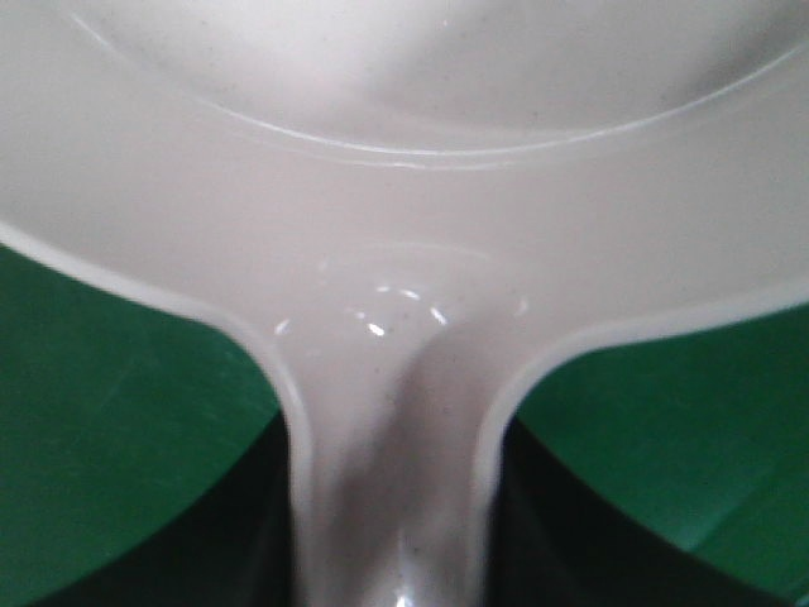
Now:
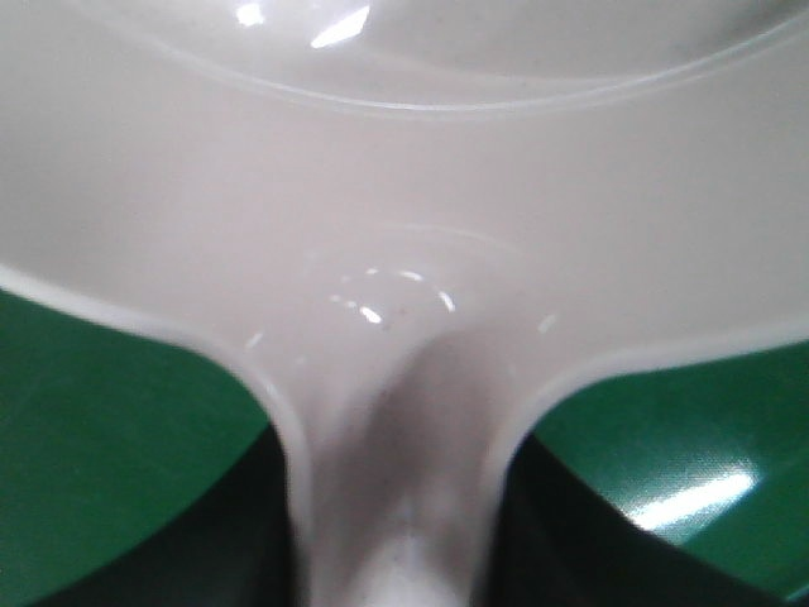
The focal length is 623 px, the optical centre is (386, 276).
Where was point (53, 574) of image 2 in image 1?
hidden
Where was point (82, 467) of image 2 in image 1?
[167, 463]
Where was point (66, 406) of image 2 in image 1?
[154, 404]
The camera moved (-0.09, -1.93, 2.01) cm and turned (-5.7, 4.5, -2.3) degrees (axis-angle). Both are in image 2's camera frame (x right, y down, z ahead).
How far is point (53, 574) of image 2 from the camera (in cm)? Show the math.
Match in image 1: hidden, so can't triangulate
Depth by eye ~ 22.1 cm
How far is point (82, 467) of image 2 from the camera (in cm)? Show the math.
Match in image 1: (167, 463)
Lens distortion: small
With the camera's turn undone = (167, 463) rotated by (5.7, -4.5, 2.3) degrees = (110, 392)
Disparity in y = 392 - 467 = -75 px
Pixels from centre = 392 - 276 = 116 px
Depth = (focal length * move down - pixels from centre * move ahead) / disparity = (623 * (-1.93) - 116 * 2.01) / (-75) = (-1202.39 - 233.16) / (-75) = -1435.55 / (-75) = 19.1 cm
